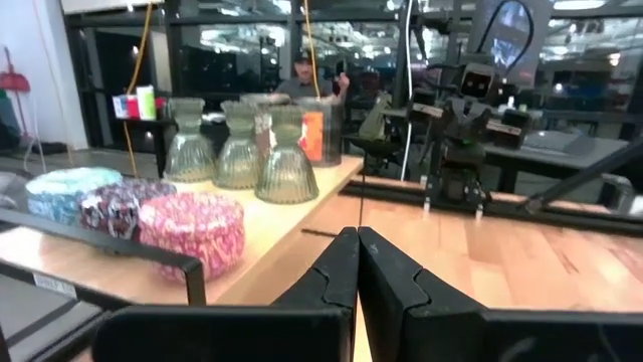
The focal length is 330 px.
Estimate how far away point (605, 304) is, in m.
0.423
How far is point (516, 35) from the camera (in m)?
1.254
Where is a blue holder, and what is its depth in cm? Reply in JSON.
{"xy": [56, 189], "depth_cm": 23.3}
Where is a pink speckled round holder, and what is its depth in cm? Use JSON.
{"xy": [191, 222], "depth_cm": 18.4}
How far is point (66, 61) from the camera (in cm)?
418.1
